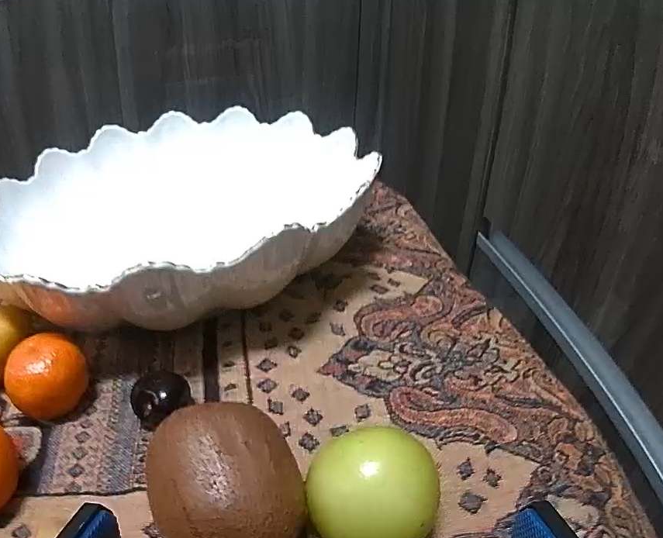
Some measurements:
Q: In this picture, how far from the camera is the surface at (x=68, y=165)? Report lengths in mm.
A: Roughly 367 millimetres from the viewpoint.
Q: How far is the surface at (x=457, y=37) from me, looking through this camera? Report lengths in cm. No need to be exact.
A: 51 centimetres, roughly.
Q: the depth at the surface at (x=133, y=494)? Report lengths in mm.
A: Depth: 173 millimetres.
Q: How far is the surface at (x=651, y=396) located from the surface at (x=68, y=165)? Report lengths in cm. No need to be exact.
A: roughly 50 centimetres
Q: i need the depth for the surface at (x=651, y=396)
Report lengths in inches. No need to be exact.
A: It's roughly 11 inches from the lens.
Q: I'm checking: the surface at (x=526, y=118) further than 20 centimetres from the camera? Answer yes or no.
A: Yes.
